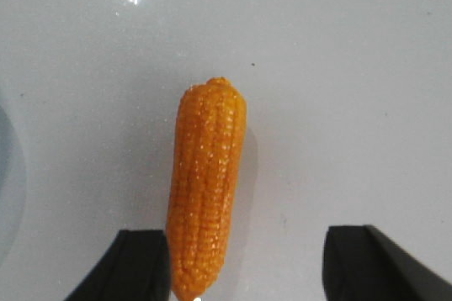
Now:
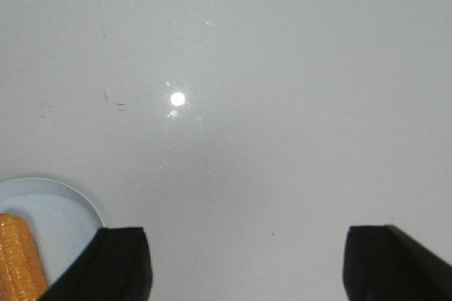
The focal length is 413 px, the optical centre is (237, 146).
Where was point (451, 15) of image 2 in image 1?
out of view
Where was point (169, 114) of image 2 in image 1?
out of view
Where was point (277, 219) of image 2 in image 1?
[253, 38]
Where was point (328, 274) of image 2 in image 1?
[340, 105]
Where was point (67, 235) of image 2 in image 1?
out of view
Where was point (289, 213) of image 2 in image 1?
[270, 26]
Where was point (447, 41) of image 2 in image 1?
out of view
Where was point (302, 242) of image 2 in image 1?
[296, 66]
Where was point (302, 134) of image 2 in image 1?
out of view
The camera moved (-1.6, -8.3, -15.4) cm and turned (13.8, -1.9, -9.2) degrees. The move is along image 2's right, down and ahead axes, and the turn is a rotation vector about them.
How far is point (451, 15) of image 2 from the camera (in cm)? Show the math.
Same point in image 1: out of view, so can't triangulate
Depth by eye ≈ 58.6 cm
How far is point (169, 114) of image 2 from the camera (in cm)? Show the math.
Same point in image 1: out of view, so can't triangulate
Depth by eye ≈ 50.8 cm
